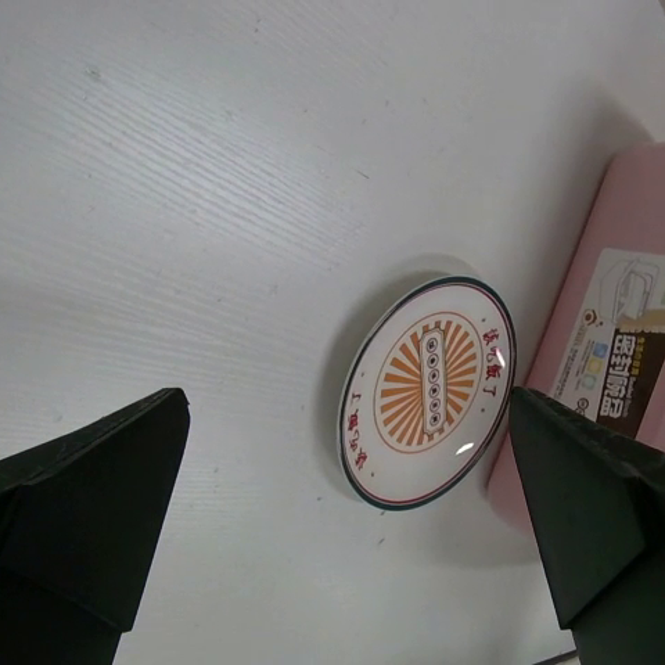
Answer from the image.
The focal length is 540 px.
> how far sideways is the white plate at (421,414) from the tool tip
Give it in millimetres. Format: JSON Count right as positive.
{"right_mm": 49}
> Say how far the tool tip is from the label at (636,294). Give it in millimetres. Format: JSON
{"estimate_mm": 358}
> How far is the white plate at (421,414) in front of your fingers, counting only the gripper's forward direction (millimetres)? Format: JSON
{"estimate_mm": 132}
